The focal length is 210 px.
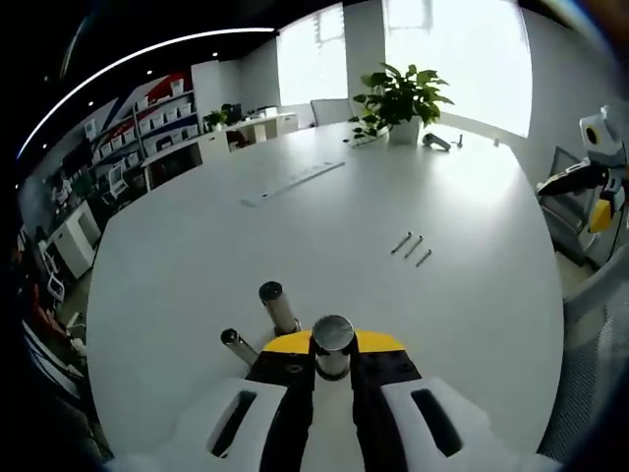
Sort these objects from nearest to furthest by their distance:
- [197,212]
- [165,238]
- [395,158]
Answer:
1. [165,238]
2. [197,212]
3. [395,158]

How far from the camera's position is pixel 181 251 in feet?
0.956

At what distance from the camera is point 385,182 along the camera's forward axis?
442 millimetres

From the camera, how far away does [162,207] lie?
44.4cm

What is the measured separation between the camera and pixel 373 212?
1.132ft

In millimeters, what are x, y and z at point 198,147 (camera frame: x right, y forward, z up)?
(-1693, 2082, 1205)

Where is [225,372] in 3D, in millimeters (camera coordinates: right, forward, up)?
(-99, 150, -124)

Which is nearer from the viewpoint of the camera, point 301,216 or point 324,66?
point 301,216

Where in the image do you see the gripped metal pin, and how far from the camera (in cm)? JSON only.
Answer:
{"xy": [333, 339], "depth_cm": 9.4}

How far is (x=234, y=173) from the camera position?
0.567 metres

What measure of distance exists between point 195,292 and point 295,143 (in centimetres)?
75.9

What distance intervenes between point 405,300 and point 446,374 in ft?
0.306

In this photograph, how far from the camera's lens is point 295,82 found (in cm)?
298.3

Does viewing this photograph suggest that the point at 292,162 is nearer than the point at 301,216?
No

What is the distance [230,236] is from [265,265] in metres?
0.105

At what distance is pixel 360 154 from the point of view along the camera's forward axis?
2.021ft

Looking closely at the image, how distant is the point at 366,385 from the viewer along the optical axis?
5.9 centimetres

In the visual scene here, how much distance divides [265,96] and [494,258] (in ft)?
16.171
